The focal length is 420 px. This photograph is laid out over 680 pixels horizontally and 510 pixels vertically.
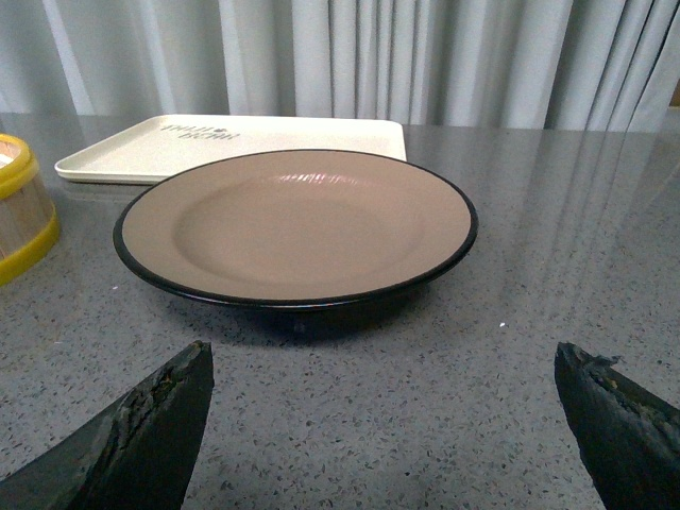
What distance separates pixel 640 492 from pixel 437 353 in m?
0.153

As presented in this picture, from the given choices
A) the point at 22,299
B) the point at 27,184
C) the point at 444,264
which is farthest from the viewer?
the point at 27,184

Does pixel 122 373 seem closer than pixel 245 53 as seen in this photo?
Yes

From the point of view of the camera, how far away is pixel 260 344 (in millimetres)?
232

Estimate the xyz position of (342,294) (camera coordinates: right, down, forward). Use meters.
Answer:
(0.001, 0.016, 0.193)

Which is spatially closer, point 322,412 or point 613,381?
point 613,381

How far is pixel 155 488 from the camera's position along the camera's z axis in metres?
0.076

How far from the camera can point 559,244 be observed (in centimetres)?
33.8

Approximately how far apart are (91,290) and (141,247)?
0.239ft

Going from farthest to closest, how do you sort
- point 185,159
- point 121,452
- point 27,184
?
point 185,159 → point 27,184 → point 121,452

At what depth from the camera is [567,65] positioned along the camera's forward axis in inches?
25.18

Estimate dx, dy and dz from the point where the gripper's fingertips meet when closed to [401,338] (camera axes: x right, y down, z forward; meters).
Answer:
(0.026, 0.022, 0.138)

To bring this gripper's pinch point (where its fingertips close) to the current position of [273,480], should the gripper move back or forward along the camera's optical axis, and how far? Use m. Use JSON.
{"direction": "forward", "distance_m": 0.065}

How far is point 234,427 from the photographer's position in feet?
0.611

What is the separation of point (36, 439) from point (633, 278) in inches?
14.29

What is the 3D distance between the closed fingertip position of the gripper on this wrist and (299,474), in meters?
0.096

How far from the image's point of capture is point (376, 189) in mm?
337

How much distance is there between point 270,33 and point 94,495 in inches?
27.79

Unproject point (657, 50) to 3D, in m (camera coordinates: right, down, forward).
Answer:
(0.444, -0.294, 0.589)

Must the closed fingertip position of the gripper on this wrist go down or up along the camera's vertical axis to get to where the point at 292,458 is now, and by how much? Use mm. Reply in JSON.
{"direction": "down", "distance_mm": 59}

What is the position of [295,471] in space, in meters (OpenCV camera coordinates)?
(-0.018, 0.085, 0.169)

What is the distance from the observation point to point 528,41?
62.5 centimetres

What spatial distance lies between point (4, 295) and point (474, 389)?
0.292 meters

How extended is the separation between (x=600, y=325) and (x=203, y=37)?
686 mm

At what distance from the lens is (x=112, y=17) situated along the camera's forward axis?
0.670 meters

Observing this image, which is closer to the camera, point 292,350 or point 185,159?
point 292,350

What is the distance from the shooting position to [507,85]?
67.1 centimetres
